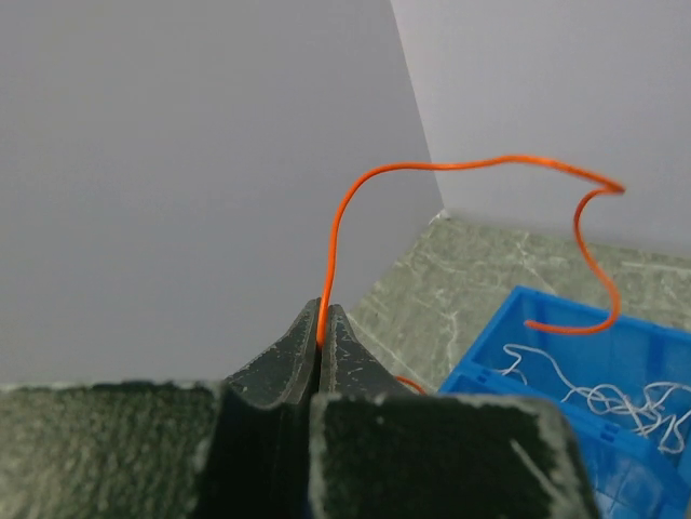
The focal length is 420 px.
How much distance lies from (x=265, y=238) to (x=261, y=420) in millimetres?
644

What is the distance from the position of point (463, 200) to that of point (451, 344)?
1.245 ft

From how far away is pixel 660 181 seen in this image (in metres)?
0.65

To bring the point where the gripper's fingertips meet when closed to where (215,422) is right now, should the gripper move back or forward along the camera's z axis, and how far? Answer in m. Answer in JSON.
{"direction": "back", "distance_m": 0.115}

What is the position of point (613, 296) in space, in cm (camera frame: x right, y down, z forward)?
(41.1, 5.3, 63.8)

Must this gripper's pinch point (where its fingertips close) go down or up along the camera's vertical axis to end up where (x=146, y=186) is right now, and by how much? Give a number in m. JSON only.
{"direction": "up", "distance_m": 0.114}

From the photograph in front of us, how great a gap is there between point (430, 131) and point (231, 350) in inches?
23.00

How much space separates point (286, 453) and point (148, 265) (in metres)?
0.56

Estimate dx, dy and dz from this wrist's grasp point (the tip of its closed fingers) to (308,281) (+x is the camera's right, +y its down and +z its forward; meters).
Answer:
(-0.058, 0.017, 0.604)

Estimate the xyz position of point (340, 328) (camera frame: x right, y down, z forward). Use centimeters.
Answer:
(-0.1, 1.8, 11.6)

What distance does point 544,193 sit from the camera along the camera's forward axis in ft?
2.60

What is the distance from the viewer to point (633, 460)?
386mm

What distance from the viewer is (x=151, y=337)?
1.897 ft

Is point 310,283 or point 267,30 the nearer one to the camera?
point 267,30

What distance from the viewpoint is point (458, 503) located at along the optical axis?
0.03 meters

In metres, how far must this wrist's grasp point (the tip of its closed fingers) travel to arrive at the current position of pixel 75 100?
0.47

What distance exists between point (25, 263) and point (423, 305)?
0.59 meters

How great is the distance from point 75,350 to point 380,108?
62.5cm

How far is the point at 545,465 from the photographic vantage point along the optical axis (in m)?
0.03

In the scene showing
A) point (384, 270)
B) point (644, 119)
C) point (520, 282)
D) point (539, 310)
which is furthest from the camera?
point (384, 270)

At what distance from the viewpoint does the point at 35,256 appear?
0.47 m

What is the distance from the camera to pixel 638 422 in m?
0.49

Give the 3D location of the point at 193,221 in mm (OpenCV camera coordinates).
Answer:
(-209, -57, 586)

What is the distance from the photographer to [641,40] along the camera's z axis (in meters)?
0.56

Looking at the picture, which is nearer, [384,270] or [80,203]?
[80,203]

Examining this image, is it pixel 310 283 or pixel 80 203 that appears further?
pixel 310 283

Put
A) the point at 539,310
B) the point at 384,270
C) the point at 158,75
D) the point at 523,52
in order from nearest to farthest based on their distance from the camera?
the point at 158,75
the point at 539,310
the point at 523,52
the point at 384,270
